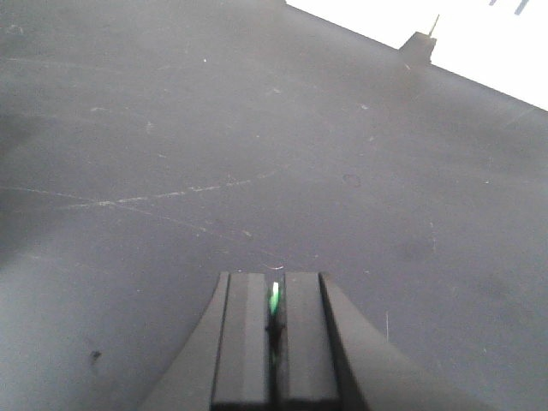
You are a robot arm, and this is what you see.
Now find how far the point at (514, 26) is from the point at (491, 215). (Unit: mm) Around 153 mm.
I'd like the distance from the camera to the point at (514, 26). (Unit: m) 0.324 m.
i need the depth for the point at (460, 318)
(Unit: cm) I'd say 22.8 cm.
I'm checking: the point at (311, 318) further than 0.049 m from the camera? Yep
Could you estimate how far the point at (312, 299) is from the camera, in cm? 9.9 cm, roughly.
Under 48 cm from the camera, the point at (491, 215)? Yep
